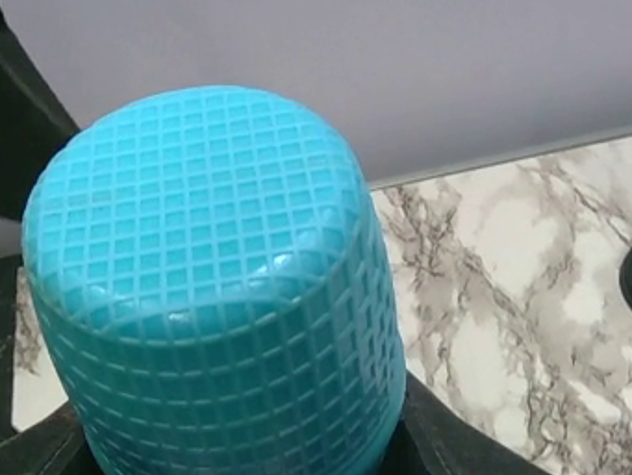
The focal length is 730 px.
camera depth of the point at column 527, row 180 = 0.656 meters
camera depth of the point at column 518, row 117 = 0.701 meters
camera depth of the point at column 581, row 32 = 0.649 meters
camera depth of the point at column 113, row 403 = 0.074 meters
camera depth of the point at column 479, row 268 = 0.594 meters
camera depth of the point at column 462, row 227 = 0.624 meters
